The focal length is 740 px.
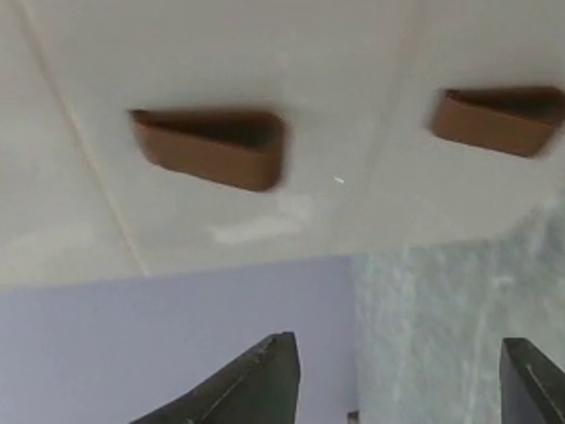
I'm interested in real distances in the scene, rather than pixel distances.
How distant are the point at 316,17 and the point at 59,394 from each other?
0.749 metres

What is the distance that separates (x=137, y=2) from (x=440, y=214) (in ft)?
0.518

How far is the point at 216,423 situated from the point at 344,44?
0.099 meters

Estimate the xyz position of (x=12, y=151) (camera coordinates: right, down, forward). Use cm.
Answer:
(-6.6, -1.5, 19.9)

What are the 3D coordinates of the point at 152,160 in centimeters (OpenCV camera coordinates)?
(-3.3, -1.3, 20.2)

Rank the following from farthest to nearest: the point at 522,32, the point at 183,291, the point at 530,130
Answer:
the point at 183,291 → the point at 530,130 → the point at 522,32

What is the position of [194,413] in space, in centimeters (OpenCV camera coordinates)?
(-1.2, 2.7, 10.2)

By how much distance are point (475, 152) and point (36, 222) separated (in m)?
0.136

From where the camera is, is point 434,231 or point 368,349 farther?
point 368,349

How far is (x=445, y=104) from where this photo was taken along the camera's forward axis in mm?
194

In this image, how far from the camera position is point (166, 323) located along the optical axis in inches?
32.18

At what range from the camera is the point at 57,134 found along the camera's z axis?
19.3cm

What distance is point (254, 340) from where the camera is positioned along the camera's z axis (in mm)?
833

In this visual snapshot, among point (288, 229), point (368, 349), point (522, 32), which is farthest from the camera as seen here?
point (368, 349)

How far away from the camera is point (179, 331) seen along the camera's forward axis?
821 millimetres

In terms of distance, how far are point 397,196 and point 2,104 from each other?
126 mm

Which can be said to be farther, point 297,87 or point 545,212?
point 545,212

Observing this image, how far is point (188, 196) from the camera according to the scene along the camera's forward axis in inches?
9.22

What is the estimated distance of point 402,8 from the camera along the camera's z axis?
158mm

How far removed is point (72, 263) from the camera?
0.905 ft

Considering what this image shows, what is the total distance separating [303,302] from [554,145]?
2.008ft

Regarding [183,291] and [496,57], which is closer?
[496,57]

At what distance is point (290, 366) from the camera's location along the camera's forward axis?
0.140 metres
